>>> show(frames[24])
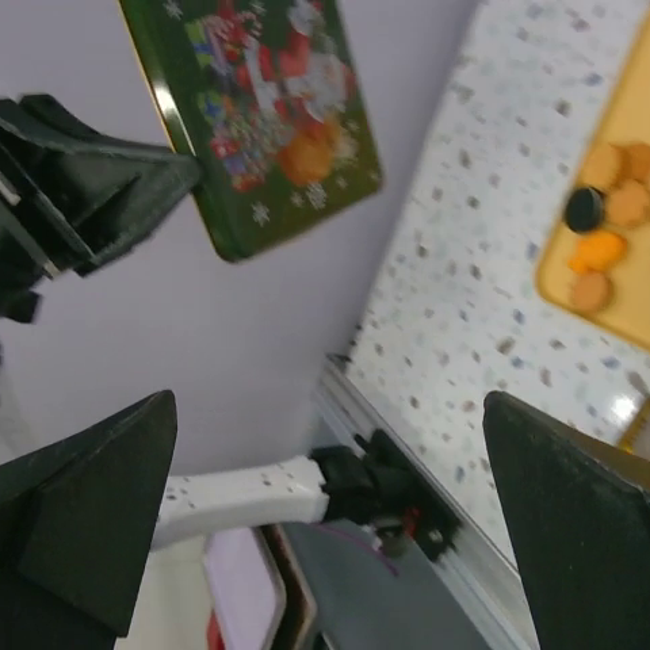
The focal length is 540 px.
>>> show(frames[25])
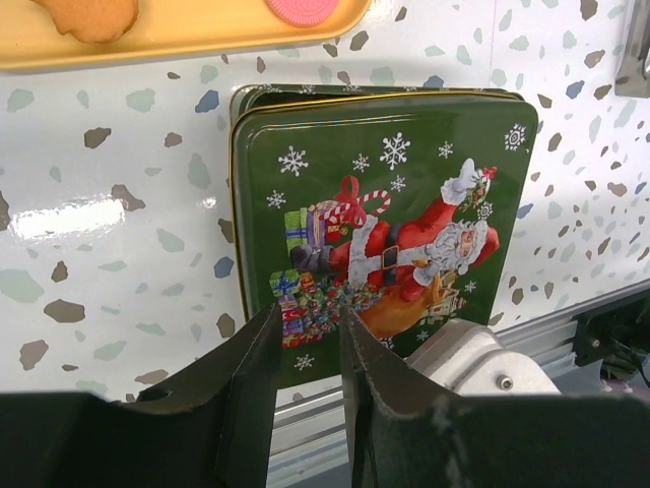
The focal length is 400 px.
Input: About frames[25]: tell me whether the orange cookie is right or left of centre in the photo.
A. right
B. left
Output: B
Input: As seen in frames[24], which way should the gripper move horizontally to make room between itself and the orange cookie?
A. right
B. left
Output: B
